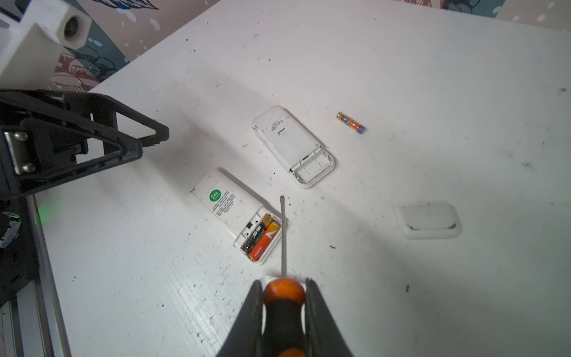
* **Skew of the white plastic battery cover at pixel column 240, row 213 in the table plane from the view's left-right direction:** 43°
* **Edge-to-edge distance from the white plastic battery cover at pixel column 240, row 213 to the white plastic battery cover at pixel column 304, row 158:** 46 mm
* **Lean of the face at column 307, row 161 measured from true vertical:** 56°
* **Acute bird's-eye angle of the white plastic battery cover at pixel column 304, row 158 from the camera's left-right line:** 54°
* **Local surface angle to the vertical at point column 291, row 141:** 89°
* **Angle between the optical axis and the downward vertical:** 30°
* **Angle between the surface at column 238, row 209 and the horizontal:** 1°
